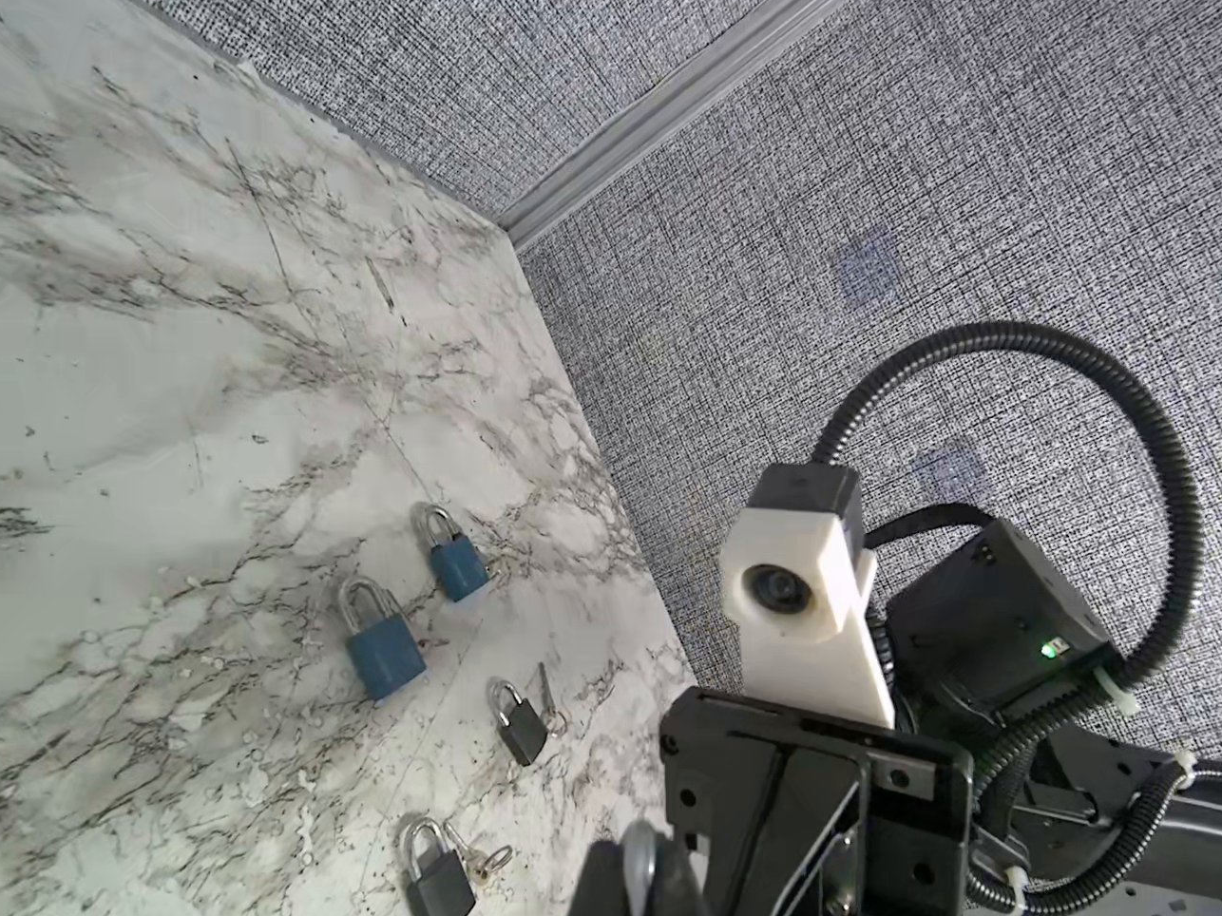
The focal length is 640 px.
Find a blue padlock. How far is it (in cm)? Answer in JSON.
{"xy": [385, 651], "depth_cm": 34.0}
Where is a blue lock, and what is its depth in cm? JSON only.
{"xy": [454, 556], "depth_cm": 42.4}
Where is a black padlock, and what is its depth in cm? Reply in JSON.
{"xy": [442, 896], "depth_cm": 31.3}
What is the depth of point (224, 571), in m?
0.30
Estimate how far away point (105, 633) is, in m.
0.24
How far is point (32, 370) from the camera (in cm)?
26.0
